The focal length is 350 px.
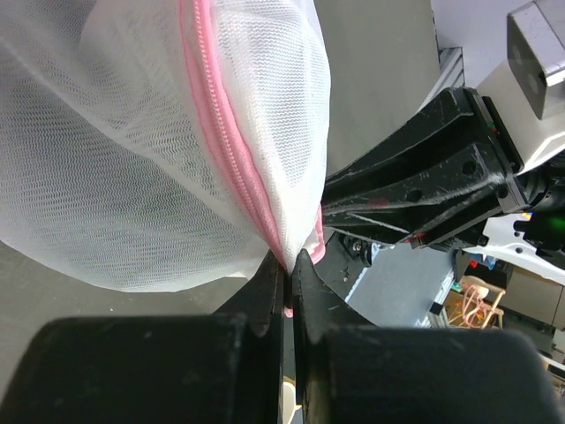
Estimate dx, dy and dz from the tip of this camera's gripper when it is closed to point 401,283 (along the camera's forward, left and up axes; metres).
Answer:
(0.542, -0.229, -0.124)

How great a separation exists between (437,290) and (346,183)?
770 mm

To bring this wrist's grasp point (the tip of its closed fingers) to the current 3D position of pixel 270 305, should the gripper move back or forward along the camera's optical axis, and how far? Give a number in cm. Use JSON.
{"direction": "back", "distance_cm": 6.4}

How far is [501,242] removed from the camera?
1.425 feet

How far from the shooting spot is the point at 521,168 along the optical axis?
0.182 meters

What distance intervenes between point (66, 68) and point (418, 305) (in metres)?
0.813

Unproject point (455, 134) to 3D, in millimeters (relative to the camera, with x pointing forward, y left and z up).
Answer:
(199, -98, 45)

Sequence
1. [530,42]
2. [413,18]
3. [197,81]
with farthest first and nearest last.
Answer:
1. [413,18]
2. [530,42]
3. [197,81]

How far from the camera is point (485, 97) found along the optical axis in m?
0.200

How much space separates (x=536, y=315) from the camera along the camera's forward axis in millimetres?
3186

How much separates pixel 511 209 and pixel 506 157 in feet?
0.092

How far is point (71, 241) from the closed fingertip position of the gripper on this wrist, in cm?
10.6

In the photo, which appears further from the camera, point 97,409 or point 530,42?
point 530,42

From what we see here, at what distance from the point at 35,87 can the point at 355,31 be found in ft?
1.108

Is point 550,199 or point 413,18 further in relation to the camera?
point 413,18

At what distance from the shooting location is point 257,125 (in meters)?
0.117

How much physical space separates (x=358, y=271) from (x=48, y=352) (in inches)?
21.12

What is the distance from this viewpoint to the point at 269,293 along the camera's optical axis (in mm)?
93

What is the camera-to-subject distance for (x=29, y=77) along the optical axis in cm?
16.3

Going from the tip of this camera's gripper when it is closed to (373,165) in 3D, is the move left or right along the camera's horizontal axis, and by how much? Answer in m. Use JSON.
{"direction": "right", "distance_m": 0.054}

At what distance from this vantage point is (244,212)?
127 millimetres

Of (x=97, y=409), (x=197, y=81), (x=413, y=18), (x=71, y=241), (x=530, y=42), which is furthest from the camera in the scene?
(x=413, y=18)

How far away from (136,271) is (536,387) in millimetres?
168

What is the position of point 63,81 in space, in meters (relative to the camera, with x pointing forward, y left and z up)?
(0.163, 0.107, 0.063)

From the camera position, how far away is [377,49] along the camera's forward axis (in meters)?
0.431

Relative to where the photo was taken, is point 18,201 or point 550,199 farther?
point 550,199

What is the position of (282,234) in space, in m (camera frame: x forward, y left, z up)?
(0.121, 0.002, -0.008)
